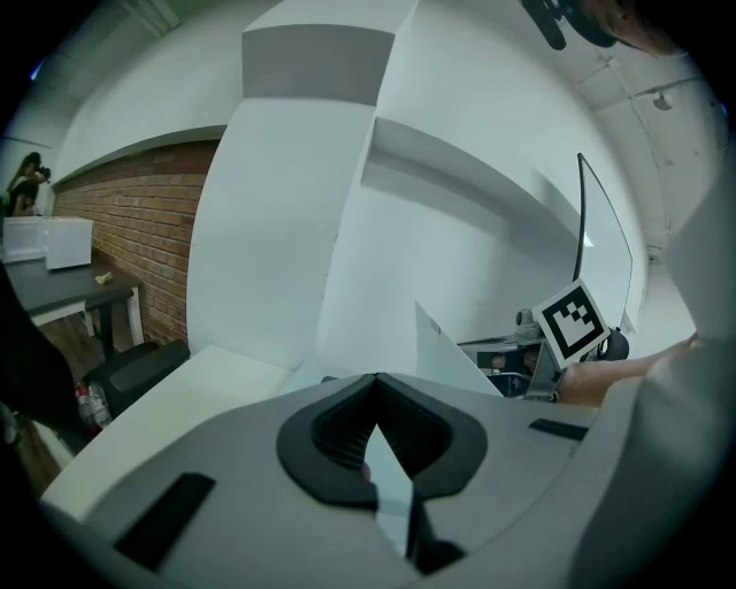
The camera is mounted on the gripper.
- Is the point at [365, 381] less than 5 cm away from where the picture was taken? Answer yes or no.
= no
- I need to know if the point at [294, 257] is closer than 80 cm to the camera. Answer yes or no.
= yes
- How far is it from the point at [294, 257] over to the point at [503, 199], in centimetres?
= 78.0
